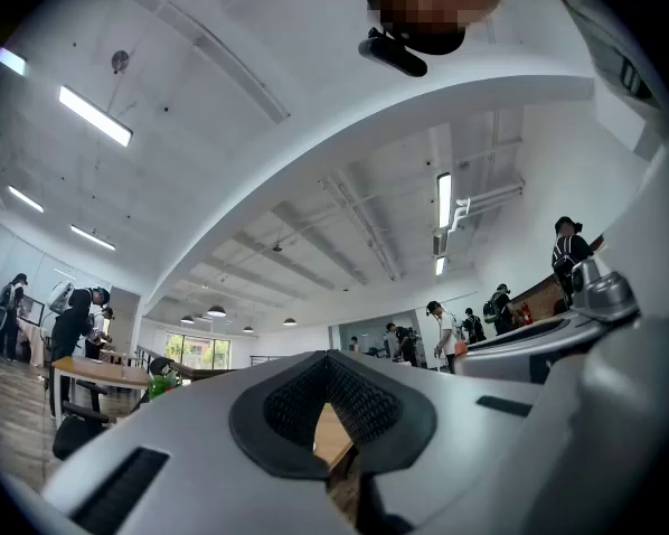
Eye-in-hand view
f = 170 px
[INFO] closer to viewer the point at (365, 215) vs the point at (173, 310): The point at (365, 215)
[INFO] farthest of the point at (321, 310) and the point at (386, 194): The point at (321, 310)
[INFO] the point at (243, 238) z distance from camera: 3.66 m
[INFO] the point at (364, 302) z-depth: 6.24 m
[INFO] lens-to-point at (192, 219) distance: 2.88 m
